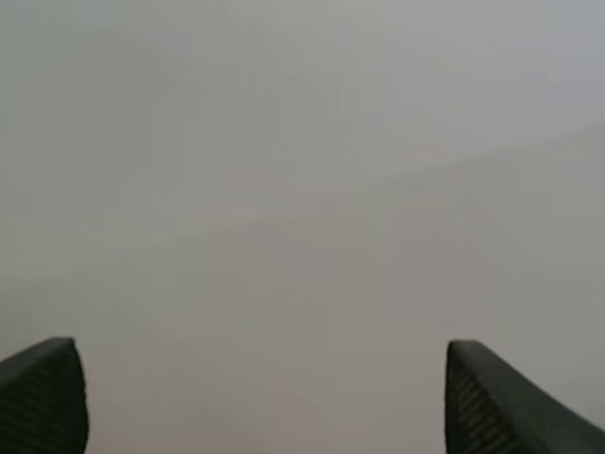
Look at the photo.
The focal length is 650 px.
Q1. Based on this photo, what's the distance between the surface at <331, 168> and the surface at <251, 86>?
A1. 72 millimeters.

Q2. Based on this photo, what's the distance between the surface at <63, 385> and the surface at <536, 322>?
A2. 415 millimeters.

Q3. Based on this photo, what's the distance between the surface at <533, 357> and the surface at <533, 355>?
A3. 2 millimeters.

Q4. Could you check if the surface at <63, 385> is closer to the camera than 55 millimeters? Reply YES or NO.
A4. NO.

Q5. does the camera sit more than 600 millimeters from the surface at <251, 86>
Reply YES or NO.
A5. NO.

